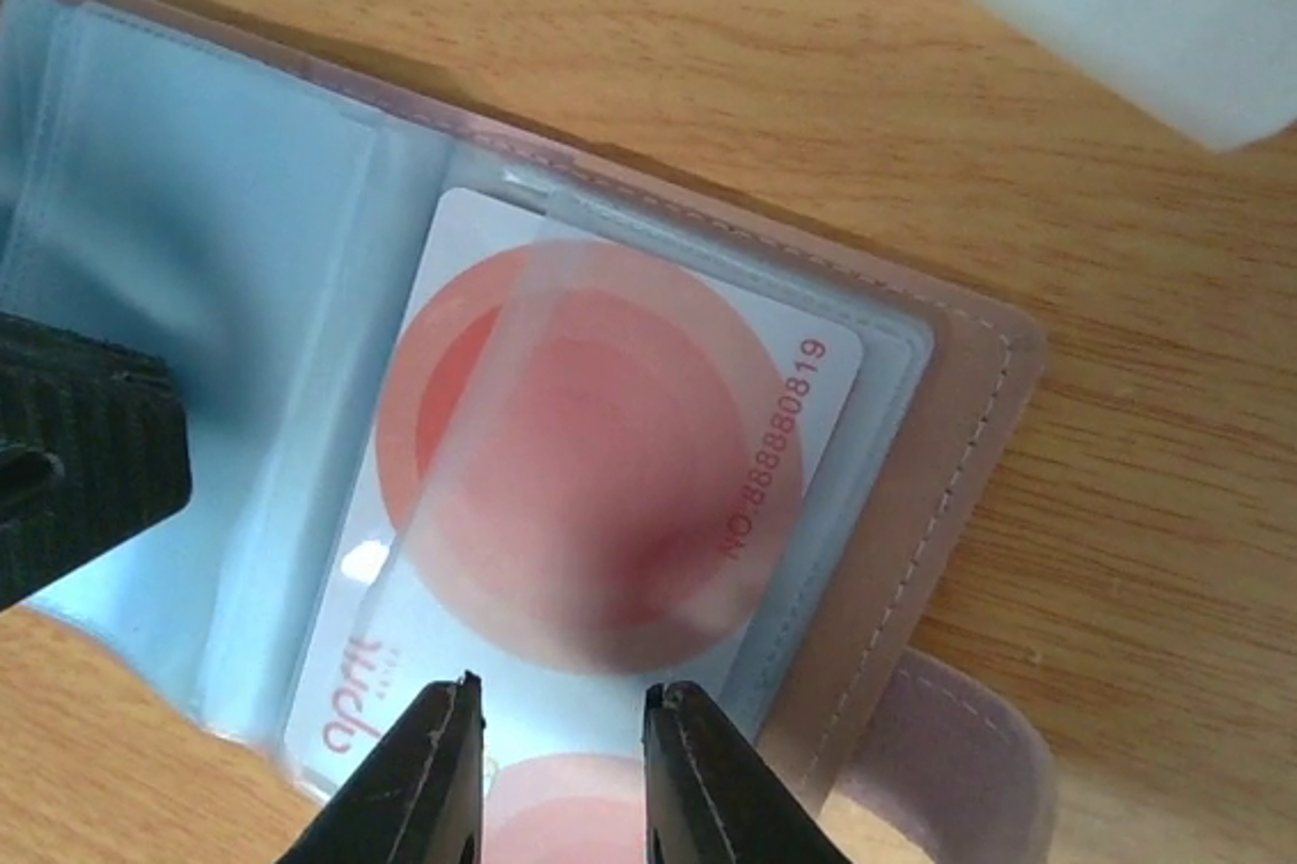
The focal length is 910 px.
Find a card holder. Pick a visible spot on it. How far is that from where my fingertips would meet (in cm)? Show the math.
Where the fingertips would meet: at (563, 730), depth ~ 9.5 cm
Card holder: at (392, 289), depth ~ 11.9 cm
Forward = object depth - fingertip depth = 11.9 - 9.5 = 2.4 cm
Right of the fingertips ~ -2.2 cm
Down from the fingertips ~ -5.0 cm
Straight-line distance = sqrt(forward**2 + right**2 + down**2) = sqrt(2.4**2 + (-2.2)**2 + (-5.0)**2) = 6.0 cm
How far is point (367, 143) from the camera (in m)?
0.12
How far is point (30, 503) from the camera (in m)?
0.10
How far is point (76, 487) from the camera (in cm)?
10.3
